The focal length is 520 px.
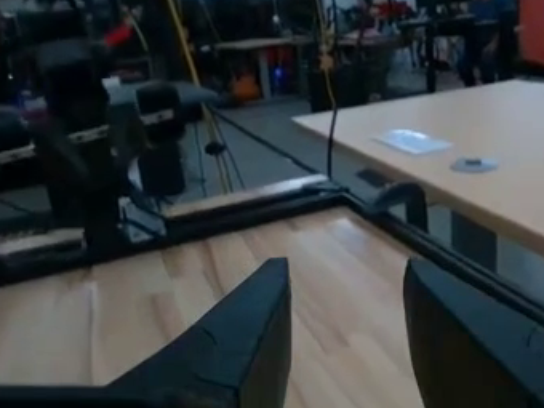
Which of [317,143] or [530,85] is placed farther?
[530,85]

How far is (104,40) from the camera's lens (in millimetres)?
506

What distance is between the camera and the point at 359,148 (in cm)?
102.3

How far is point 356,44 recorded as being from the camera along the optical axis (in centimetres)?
468.3

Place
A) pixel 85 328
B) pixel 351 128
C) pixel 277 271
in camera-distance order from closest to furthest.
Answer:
pixel 277 271
pixel 85 328
pixel 351 128

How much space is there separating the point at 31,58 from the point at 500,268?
1.815ft

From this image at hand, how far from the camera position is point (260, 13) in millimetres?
5165

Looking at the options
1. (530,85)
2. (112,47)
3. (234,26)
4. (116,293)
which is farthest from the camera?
(234,26)

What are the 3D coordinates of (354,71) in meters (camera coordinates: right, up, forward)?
(0.750, 1.203, 4.653)

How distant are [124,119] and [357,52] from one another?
14.701ft

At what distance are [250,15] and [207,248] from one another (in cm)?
481.7

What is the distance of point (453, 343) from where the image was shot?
0.266ft

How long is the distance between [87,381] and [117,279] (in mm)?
209

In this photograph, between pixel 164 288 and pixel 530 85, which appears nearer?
pixel 164 288

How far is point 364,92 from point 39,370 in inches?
178.27

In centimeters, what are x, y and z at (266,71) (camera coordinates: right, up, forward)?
(-5.1, 136.6, 532.2)

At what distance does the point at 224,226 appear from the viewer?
786 mm

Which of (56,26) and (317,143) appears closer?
(56,26)

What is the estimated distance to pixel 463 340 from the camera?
7.7 centimetres

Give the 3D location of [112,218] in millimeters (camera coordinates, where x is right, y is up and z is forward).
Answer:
(-222, -20, 741)

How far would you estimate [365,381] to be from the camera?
433 mm

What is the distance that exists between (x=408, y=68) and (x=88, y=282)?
4790 mm

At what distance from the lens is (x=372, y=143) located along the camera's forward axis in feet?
3.401
